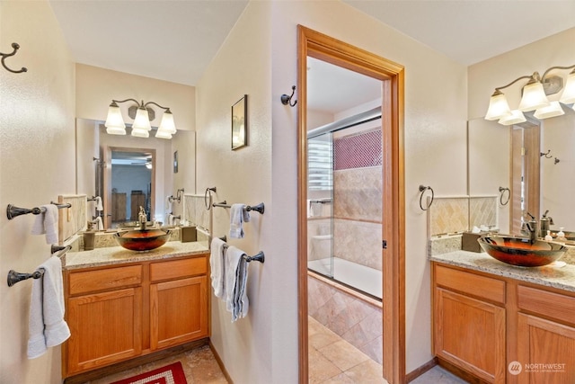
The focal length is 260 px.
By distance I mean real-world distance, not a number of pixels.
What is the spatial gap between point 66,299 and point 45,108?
127 centimetres

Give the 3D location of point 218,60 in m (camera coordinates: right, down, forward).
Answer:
(-0.54, -1.04, 2.08)

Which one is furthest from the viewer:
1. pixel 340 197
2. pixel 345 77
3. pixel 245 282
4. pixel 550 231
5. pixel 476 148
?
pixel 340 197

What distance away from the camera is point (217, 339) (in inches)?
83.9

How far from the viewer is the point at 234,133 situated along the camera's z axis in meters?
1.75

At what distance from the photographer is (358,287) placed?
298cm

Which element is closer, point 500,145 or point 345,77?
point 500,145

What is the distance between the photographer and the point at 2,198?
104 cm

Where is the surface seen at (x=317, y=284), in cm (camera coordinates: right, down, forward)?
(33, 101, 287)

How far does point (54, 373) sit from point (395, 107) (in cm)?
282

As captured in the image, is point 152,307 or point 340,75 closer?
point 152,307

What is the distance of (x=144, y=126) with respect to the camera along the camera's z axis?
2350mm

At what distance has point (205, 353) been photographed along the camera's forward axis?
225cm

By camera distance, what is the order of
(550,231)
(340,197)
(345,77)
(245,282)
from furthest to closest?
1. (340,197)
2. (345,77)
3. (550,231)
4. (245,282)

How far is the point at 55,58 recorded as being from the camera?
164 cm

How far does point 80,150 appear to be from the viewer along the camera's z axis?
87.4 inches

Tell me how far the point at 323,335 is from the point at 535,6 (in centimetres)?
290

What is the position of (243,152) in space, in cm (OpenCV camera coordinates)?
(-28, -25, 166)

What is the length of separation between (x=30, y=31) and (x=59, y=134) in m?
0.67

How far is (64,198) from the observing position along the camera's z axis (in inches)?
71.5

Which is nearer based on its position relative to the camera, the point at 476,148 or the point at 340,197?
the point at 476,148

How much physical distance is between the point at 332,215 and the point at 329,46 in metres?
2.69

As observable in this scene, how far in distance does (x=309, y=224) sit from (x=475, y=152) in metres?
2.16
